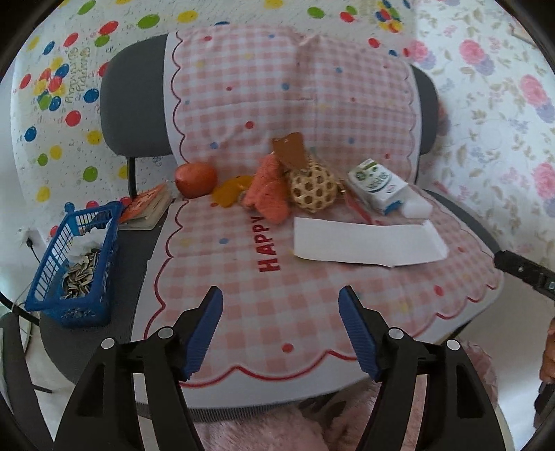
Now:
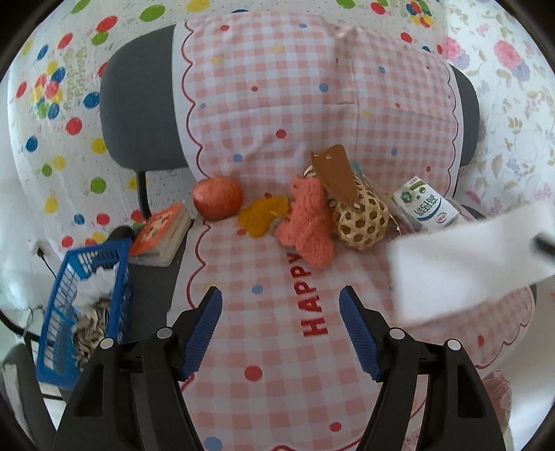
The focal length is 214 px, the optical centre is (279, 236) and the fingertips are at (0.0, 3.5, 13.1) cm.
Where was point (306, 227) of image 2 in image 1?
[262, 188]
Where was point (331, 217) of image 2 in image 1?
[286, 185]
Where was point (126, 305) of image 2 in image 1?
[114, 256]
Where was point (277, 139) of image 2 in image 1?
[246, 129]
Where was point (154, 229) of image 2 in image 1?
[141, 202]
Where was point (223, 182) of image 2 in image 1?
[201, 165]
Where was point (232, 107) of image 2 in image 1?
[210, 103]
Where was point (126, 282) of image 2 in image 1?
[115, 240]
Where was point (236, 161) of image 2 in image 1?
[212, 148]
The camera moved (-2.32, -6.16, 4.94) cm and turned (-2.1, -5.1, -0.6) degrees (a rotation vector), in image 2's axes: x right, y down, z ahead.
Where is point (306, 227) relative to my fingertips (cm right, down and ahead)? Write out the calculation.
In image 1: (262, 188)
Lens distortion: small
With the camera's turn undone = (262, 188) rotated by (2.1, 5.1, 0.6) degrees = (282, 180)
Disparity in y = 180 − 227 = -47 px
Pixels from centre = 180 − 236 = -56 px
Depth = (focal length × move down − pixels from centre × move ahead) / disparity = (214 × (-6.16) − (-56) × 4.94) / (-47) = (-1318.24 − (-276.64)) / (-47) = -1041.6 / (-47) = 22.2 cm
Right of the camera = (x − centre x) × depth / focal length = (306 − 279) × 22.2 / 214 = 2.8 cm
Down from the camera = (y − centre y) × depth / focal length = (227 − 236) × 22.2 / 214 = -0.9 cm
From the fingertips = (right, down, depth) − fingertips = (2.8, -0.9, 22.2) − (0.0, 3.5, 13.1) = (2.8, -4.4, 9.1) cm
Would the fingertips close on that exact spot? no
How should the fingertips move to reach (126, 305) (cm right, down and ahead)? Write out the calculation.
In image 1: (114, 256)
Lens distortion: too large to triangulate
Depth ≈ 18.4 cm
Right of the camera ≈ -16.9 cm
Down from the camera ≈ 7.7 cm
From the fingertips = (right, down, depth) − fingertips = (-16.9, 7.7, 18.4) − (0.0, 3.5, 13.1) = (-16.9, 4.2, 5.3) cm
Would the fingertips close on that exact spot? no
